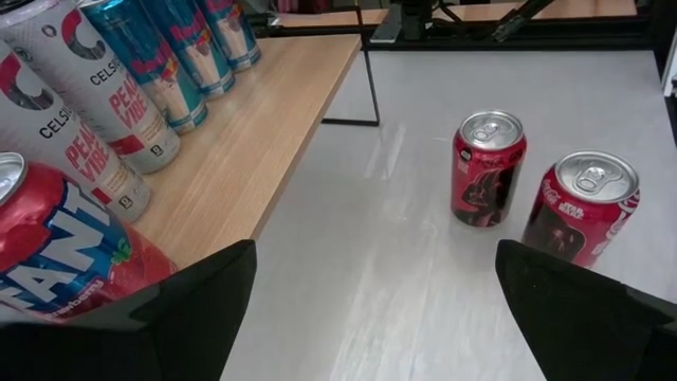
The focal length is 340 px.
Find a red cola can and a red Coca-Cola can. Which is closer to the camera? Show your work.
Red cola can: pixel (490, 139), depth ~ 30.1 cm
Red Coca-Cola can: pixel (586, 202), depth ~ 25.1 cm
Compare the depths: 25.1 < 30.1
Answer: red Coca-Cola can
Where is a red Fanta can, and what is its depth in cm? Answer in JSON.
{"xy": [78, 260], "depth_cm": 15.9}
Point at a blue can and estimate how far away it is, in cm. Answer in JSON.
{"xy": [121, 21], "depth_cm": 27.6}
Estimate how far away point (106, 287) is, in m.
0.173
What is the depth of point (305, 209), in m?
0.459
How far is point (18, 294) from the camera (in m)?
0.151
